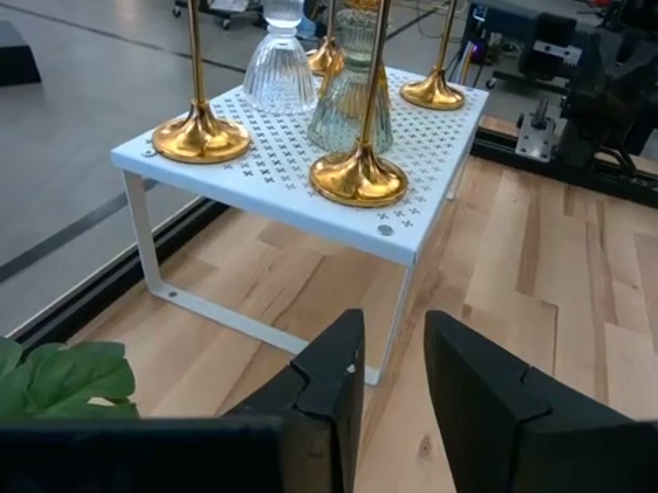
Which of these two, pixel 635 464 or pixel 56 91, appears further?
pixel 56 91

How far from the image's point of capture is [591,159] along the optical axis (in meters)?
0.602

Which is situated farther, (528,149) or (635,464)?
(528,149)

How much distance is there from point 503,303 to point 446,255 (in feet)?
0.265

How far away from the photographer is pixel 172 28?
3.888 metres

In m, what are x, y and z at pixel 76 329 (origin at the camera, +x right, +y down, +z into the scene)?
(-0.197, 0.065, 0.356)

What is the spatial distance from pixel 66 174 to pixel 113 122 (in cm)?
55.5

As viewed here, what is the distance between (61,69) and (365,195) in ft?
11.159

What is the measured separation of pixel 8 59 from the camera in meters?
2.630

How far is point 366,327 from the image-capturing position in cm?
38.5

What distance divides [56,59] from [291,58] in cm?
342.7

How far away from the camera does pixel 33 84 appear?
275.2 centimetres

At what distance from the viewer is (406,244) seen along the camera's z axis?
25.8cm

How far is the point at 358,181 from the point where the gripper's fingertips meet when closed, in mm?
190

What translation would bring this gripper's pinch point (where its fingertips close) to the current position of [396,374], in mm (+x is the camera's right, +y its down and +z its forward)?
(38, 82, 241)

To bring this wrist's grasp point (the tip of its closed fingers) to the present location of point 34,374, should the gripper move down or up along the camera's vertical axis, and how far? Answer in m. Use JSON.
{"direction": "down", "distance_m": 0.034}

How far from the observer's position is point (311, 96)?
0.405 metres

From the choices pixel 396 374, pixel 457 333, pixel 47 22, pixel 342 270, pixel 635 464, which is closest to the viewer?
pixel 635 464

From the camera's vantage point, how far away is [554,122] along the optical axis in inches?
28.32

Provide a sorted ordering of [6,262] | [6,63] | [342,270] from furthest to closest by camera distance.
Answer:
[6,63] → [6,262] → [342,270]

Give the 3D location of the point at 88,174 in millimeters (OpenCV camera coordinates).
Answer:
(-1092, -327, 2081)

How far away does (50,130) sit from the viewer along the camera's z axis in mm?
2357

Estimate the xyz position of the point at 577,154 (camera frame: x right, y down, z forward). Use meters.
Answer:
(0.350, -0.130, 0.601)

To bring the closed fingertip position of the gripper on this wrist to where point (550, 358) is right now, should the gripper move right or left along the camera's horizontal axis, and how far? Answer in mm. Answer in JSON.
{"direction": "right", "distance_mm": 176}

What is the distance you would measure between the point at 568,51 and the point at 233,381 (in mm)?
459

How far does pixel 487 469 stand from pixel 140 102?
302.8cm
